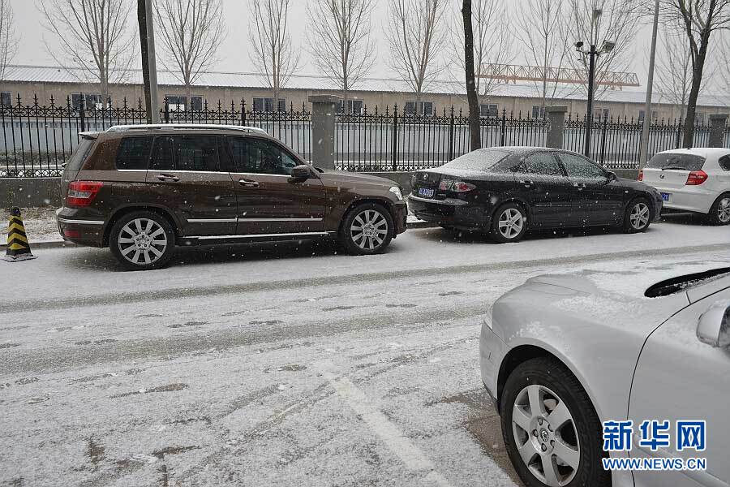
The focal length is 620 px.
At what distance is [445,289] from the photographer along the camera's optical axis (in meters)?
7.21

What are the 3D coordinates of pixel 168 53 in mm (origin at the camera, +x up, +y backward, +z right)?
(10687, -35000, -11052)

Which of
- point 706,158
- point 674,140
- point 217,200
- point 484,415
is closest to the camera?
point 484,415

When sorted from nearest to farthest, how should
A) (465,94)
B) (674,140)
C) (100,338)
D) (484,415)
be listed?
(484,415)
(100,338)
(674,140)
(465,94)

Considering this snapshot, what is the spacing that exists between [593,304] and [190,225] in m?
6.55

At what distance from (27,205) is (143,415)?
445 inches

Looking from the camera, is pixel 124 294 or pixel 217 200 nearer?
pixel 124 294

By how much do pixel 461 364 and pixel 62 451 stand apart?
2755mm

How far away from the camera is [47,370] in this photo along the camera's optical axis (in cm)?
460

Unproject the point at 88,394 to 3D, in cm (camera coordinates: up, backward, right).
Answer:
(-101, -418, -186)

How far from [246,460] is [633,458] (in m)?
1.92

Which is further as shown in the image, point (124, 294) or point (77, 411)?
point (124, 294)

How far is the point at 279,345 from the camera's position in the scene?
5.15 m

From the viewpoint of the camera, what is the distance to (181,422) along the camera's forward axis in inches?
148

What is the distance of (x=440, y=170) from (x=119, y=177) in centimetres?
521

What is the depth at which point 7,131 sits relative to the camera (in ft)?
77.5

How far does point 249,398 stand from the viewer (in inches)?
161

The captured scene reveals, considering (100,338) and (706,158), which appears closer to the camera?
(100,338)

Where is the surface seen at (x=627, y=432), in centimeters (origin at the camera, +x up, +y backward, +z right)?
(-73, -240, 101)

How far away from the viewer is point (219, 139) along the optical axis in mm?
8625

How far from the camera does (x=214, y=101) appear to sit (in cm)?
3856

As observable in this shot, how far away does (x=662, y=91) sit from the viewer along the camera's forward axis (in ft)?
145

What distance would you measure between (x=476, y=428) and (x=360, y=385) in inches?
36.7
